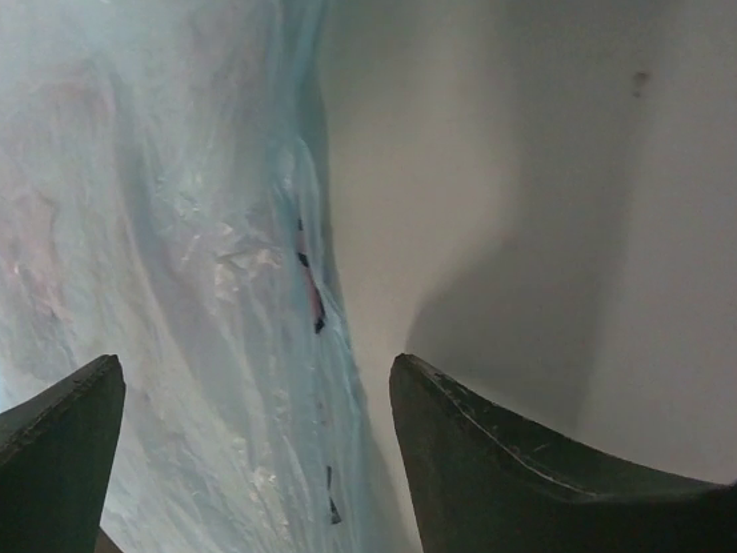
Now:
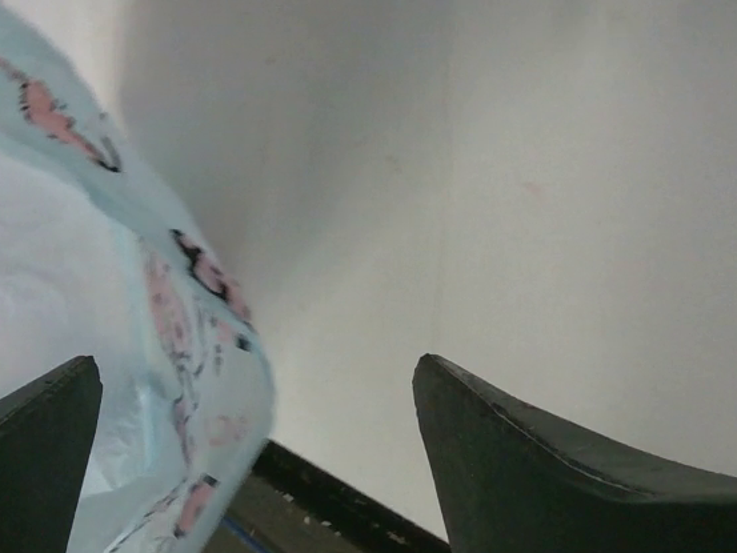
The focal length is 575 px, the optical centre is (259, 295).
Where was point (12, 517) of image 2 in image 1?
on the gripper
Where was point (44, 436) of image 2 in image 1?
on the gripper
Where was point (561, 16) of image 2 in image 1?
out of view
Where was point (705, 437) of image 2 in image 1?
hidden
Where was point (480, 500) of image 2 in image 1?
on the gripper
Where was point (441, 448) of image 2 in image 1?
on the gripper
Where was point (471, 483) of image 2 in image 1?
on the gripper
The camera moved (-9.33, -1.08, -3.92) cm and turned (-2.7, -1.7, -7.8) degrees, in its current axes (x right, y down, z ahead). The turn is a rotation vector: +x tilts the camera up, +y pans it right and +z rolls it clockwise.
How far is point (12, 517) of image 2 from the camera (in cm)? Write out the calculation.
Same point in image 1: it moves with the camera, so can't triangulate
Estimated depth: about 9.4 cm
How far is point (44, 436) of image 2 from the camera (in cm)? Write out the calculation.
Same point in image 1: it moves with the camera, so can't triangulate
Estimated depth: about 10.8 cm
